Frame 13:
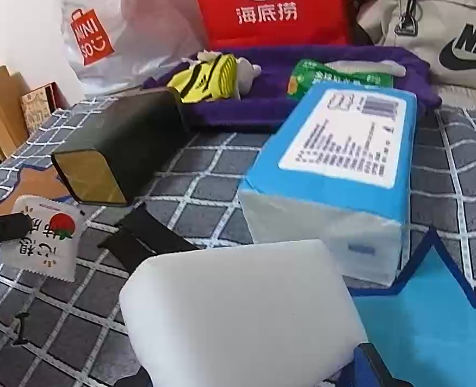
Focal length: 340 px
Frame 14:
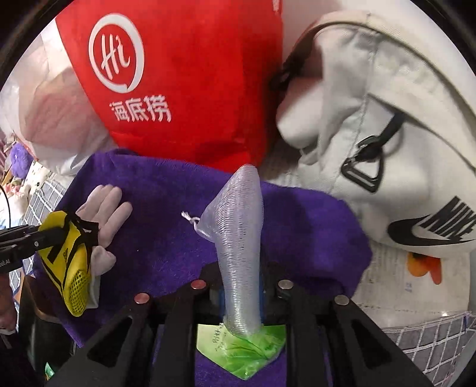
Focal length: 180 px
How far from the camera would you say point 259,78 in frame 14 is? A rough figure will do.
Approx. 5in
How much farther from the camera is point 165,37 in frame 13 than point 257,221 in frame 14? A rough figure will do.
16in
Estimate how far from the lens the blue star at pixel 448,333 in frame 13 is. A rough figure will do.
Approx. 6in
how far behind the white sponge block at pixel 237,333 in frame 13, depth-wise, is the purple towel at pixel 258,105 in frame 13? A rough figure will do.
Approx. 9in
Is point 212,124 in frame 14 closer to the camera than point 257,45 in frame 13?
Yep
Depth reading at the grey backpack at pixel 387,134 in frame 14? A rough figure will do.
Approx. 3in
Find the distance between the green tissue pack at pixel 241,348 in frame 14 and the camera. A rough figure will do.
Approx. 4in
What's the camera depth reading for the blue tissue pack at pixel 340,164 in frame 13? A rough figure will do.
Approx. 7in
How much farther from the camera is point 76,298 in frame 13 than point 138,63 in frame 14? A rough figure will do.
5in
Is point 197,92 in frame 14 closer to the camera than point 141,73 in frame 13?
Yep
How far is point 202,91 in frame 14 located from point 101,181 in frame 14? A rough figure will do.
Approx. 8in
